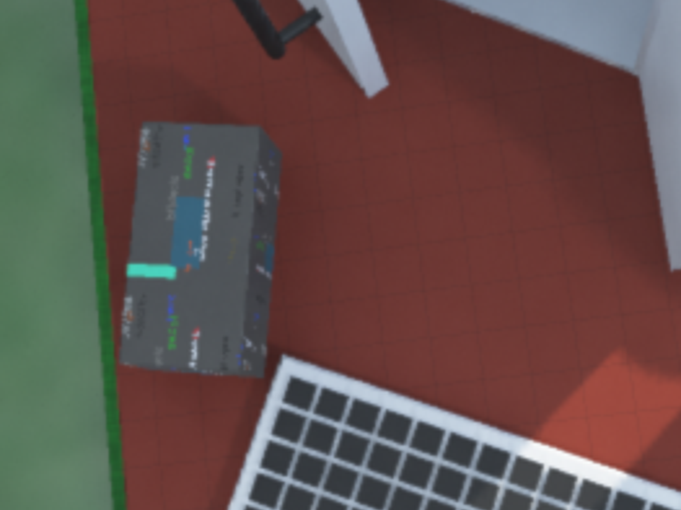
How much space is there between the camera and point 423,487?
2.508 feet

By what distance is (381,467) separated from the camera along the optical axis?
0.77 meters

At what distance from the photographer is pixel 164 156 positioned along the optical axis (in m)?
0.75

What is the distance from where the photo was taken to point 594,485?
2.470 feet
